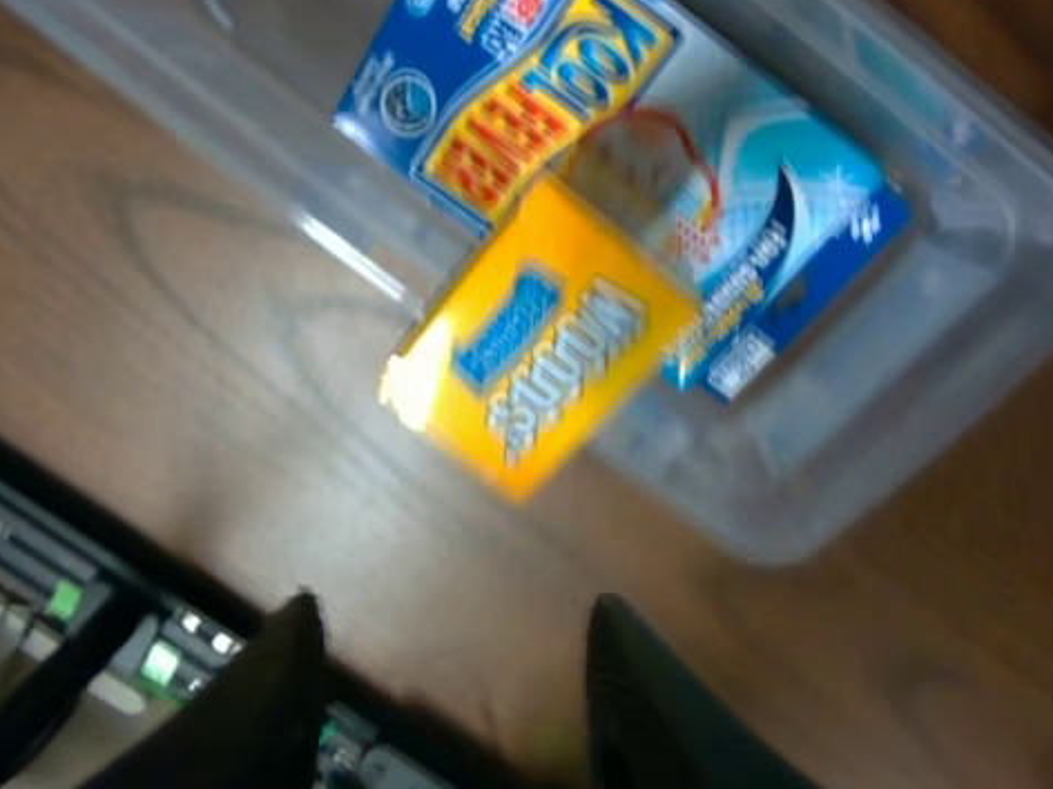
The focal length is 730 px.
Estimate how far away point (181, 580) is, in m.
0.395
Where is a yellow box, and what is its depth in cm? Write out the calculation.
Location: (547, 333)
Edge pixels: (451, 452), (626, 241)
Size in the image = √((626 - 451)² + (452 - 241)²) = 274 px
Actual size ≈ 5.4 cm
Depth = focal length × actual size / size in the image = 730 × 5.4 / 274 = 14.4 cm
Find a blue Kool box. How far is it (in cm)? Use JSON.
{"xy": [574, 79], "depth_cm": 24.8}
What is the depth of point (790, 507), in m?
0.228
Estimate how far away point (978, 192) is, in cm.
21.0
